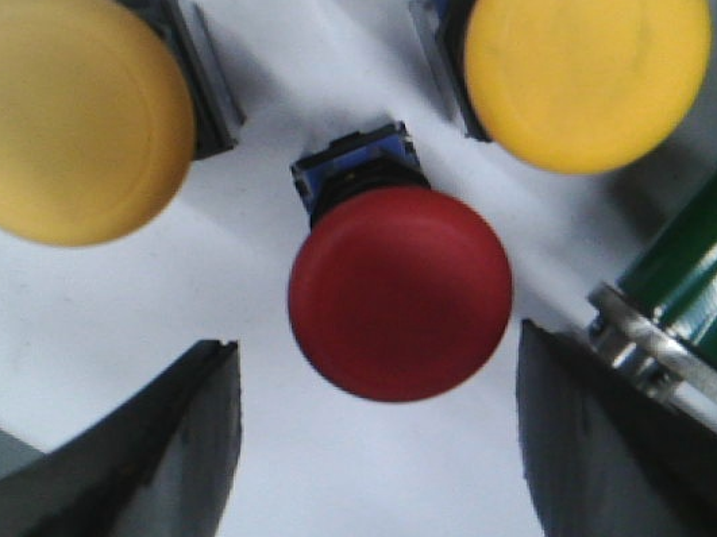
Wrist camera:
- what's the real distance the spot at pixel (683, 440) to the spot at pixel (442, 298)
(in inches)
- about 1.6 in
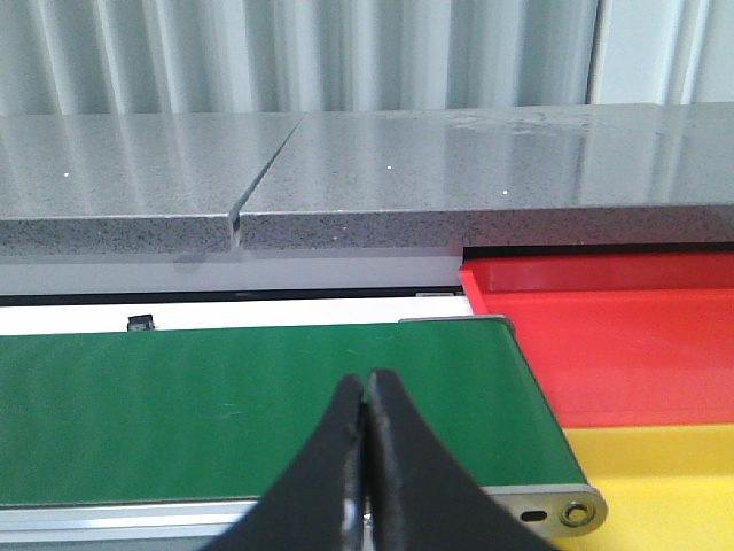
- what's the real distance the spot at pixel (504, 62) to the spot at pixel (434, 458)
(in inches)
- about 42.0 in
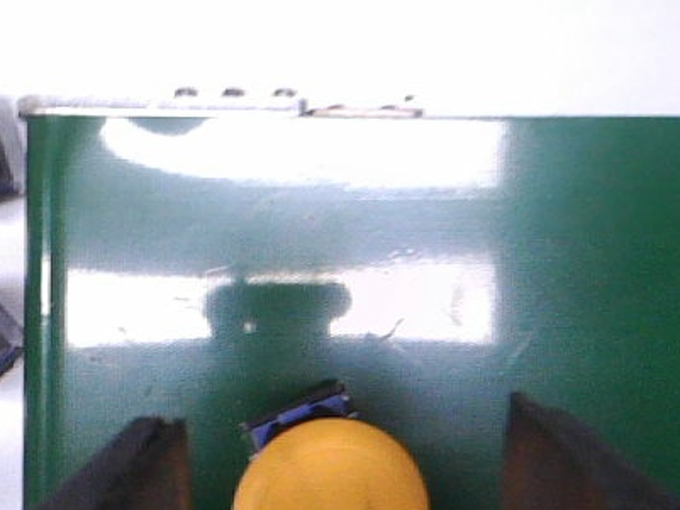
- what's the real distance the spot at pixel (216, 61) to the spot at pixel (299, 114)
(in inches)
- about 3.3 in
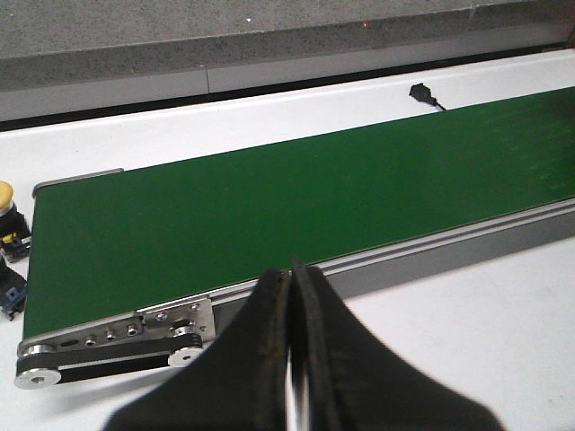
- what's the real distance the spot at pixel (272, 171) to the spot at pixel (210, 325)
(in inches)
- about 5.9 in
